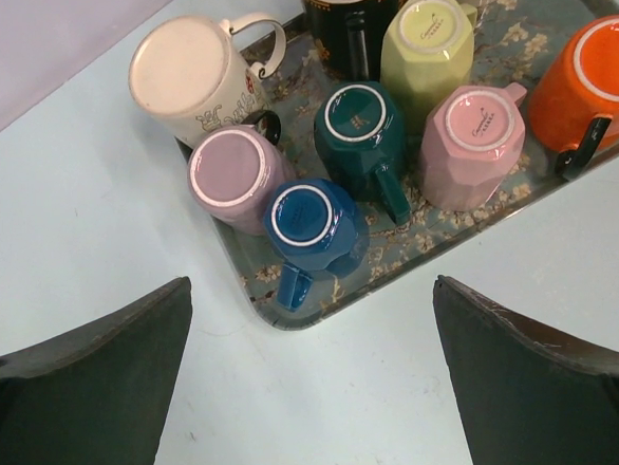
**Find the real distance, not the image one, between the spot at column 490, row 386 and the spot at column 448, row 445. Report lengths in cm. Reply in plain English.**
Best guess: 31.2 cm.

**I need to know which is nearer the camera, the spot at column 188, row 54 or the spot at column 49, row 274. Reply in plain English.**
The spot at column 188, row 54 is the nearer one.

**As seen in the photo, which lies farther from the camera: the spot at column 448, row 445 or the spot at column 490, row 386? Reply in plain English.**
The spot at column 448, row 445 sits farther back.

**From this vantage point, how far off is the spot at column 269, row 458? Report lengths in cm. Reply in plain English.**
Depth: 39.2 cm.

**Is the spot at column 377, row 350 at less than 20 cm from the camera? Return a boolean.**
false

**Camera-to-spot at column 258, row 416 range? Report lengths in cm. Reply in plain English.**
Estimated at 40.2 cm.

